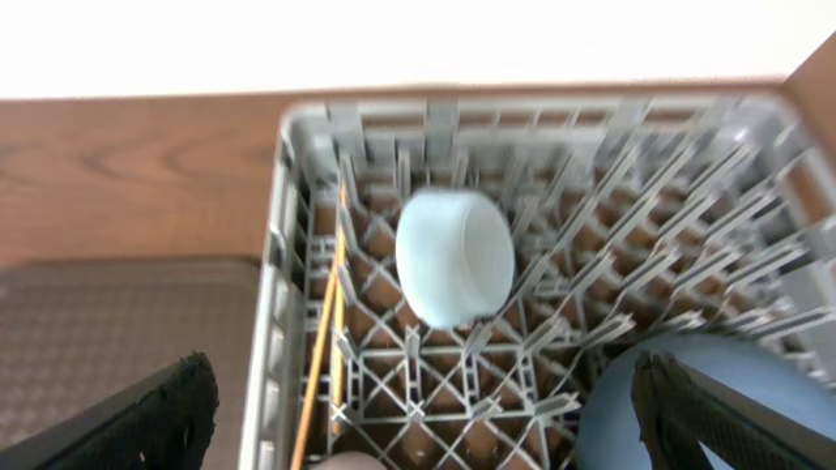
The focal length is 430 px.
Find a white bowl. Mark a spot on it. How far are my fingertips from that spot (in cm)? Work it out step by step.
Where the fingertips would meet: at (413, 388), depth ~ 9.5 cm
White bowl: at (453, 243), depth ~ 30.5 cm
Ahead = object depth - fingertip depth = 30.5 - 9.5 = 21.0 cm
Right of the fingertips ~ 2.9 cm
Down from the fingertips ~ -2.7 cm
Distance = sqrt(ahead**2 + right**2 + down**2) = sqrt(21.0**2 + 2.9**2 + (-2.7)**2) = 21.4 cm
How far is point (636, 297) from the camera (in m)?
0.398
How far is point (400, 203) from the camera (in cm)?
44.4
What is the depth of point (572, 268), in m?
0.413
